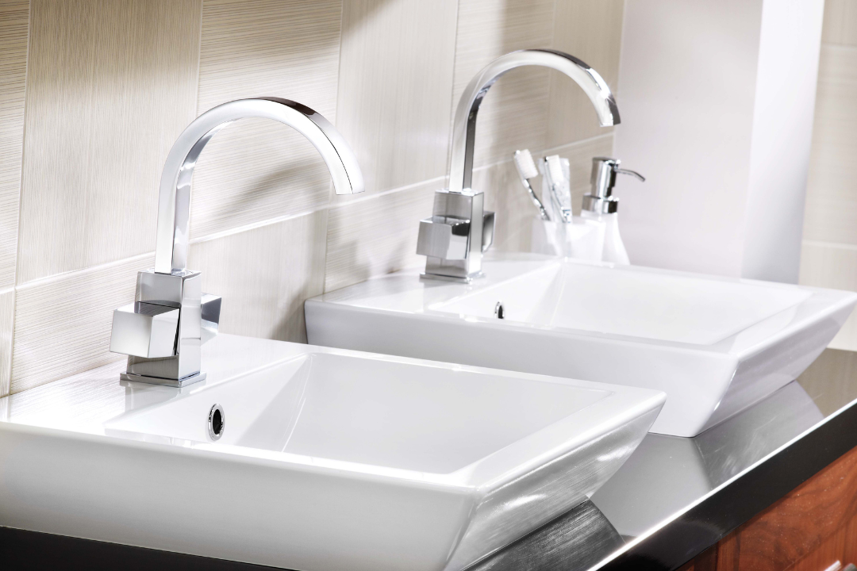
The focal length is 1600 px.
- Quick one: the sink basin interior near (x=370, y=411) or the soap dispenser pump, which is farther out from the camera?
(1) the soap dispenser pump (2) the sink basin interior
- (1) the soap dispenser pump
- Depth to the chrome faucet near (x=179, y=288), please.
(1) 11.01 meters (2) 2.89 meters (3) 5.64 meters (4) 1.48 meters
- (4) 1.48 meters
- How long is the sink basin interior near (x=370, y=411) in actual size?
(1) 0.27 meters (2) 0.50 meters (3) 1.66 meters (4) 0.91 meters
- (2) 0.50 meters
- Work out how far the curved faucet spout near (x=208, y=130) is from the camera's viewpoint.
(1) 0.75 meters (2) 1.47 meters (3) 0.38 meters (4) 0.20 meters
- (2) 1.47 meters
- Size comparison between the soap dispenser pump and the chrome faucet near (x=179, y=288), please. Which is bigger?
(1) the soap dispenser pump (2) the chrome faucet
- (2) the chrome faucet
